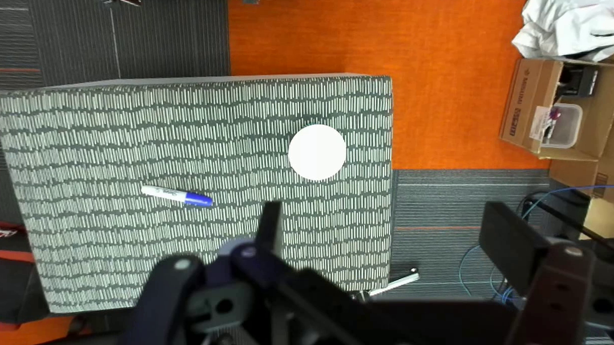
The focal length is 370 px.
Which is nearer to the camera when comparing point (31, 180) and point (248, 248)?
point (248, 248)

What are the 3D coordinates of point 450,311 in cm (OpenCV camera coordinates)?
(3.6, 3.5, 9.1)

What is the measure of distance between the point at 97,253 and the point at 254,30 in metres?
0.858

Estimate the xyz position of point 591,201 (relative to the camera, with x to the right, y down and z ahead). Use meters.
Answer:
(1.040, 0.105, 1.340)

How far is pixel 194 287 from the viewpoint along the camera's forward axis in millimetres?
102

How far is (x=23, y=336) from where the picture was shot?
132.2 cm

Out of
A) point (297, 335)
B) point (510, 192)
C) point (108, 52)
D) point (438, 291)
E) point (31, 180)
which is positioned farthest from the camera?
point (438, 291)

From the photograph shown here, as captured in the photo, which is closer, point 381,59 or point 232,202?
point 232,202

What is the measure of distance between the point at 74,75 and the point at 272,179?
0.945 meters

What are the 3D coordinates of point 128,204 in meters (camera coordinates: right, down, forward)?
(-0.356, 0.065, 0.743)

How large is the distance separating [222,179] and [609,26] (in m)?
1.268

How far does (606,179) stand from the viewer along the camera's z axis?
4.065 feet

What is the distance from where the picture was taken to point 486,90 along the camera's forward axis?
139.9cm

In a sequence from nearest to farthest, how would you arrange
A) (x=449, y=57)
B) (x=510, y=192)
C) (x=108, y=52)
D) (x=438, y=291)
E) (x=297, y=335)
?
1. (x=297, y=335)
2. (x=108, y=52)
3. (x=449, y=57)
4. (x=510, y=192)
5. (x=438, y=291)

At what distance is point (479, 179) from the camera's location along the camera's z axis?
1.519 meters

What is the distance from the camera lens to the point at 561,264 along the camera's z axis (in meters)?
0.106

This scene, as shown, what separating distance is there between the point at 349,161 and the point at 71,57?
1068mm

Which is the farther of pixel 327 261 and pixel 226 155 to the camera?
pixel 327 261

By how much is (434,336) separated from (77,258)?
0.859 meters

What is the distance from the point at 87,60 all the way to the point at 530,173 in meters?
1.730

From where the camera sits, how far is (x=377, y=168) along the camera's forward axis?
77.7 cm

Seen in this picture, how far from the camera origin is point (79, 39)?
1240mm

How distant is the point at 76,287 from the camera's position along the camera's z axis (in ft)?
2.586
